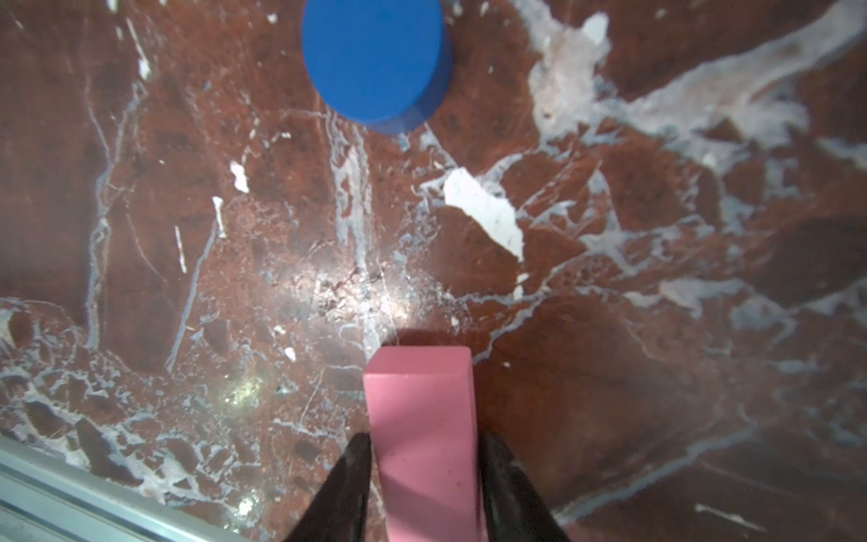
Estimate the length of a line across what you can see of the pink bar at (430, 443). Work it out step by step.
Physical size: about 2.9 cm
Edges: (373, 448), (477, 440)
Apparent size = sqrt((477 - 373)^2 + (448 - 440)^2) = 104 px
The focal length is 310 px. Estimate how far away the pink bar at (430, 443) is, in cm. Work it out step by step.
Distance from the camera = focal length * physical size / apparent size = 310 * 2.9 / 104 = 8.6 cm
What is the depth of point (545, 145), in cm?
7.3
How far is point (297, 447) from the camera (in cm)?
11.6
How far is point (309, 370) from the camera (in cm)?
10.5
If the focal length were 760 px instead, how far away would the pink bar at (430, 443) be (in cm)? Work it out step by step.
Distance from the camera = focal length * physical size / apparent size = 760 * 2.9 / 104 = 21.2 cm
